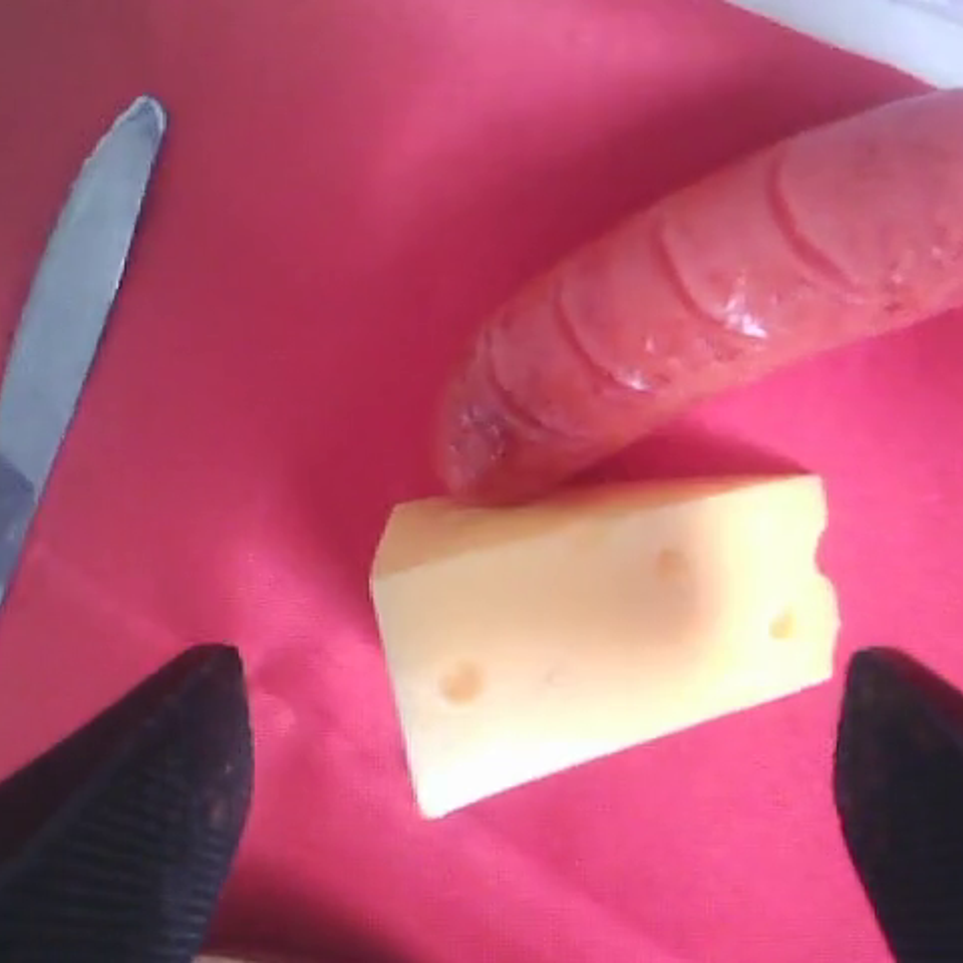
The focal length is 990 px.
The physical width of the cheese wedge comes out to 35mm.
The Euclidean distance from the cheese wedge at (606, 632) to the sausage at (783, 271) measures 53mm.
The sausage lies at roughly 124mm from the camera.
